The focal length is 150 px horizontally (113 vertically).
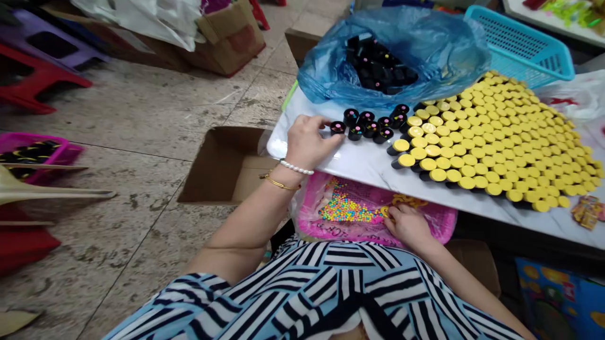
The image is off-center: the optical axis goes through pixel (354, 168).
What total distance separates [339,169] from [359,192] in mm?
153

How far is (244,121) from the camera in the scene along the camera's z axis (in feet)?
3.361

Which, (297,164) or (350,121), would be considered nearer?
(297,164)

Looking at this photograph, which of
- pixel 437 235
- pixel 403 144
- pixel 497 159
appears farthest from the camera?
pixel 437 235

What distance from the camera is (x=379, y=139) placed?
330 millimetres

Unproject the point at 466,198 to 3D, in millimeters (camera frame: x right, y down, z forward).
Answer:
(245, 86, 334)

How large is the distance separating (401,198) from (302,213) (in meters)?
0.266

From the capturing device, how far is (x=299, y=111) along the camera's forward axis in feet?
1.077

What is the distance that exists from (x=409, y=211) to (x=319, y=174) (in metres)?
0.245

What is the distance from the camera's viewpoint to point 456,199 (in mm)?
328

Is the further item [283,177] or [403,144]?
[403,144]

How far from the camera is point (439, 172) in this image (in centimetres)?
29.2

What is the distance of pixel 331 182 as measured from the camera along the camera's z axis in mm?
418

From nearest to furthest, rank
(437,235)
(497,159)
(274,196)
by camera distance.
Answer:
(274,196) < (497,159) < (437,235)

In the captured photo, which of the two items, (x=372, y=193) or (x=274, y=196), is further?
(x=372, y=193)

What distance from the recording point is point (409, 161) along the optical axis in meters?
0.288

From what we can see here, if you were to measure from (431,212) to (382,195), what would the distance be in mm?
134

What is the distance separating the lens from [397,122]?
33.6 centimetres

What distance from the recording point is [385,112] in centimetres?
36.1

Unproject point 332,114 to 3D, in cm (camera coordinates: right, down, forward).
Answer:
(-4.9, -15.8, 33.6)

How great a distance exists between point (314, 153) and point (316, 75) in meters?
0.260

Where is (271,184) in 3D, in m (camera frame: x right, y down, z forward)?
(-0.131, 0.033, 0.240)

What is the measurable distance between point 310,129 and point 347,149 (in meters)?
0.103
